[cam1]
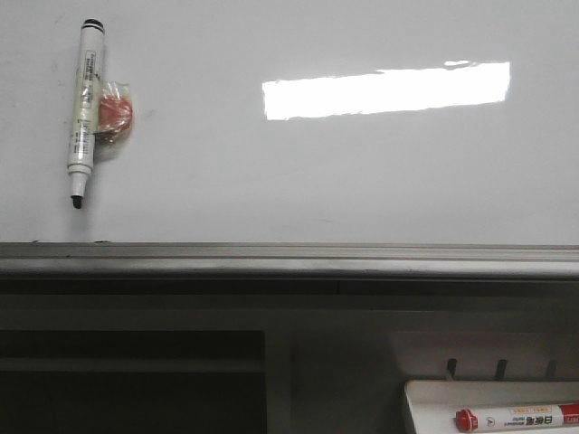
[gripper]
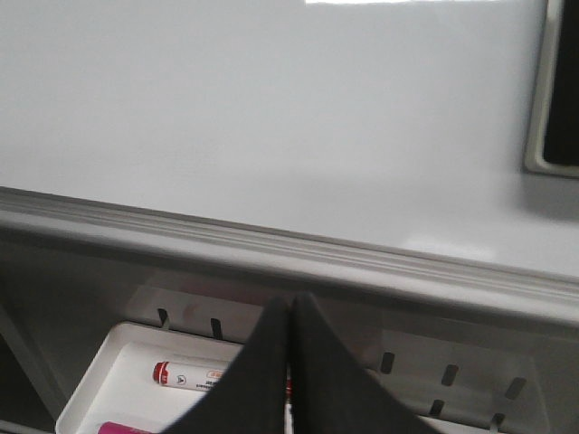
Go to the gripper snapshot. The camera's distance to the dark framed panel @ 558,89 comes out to 0.17 meters.
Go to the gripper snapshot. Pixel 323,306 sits 0.20 meters from the camera.
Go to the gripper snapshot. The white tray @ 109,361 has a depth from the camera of 0.31 meters.
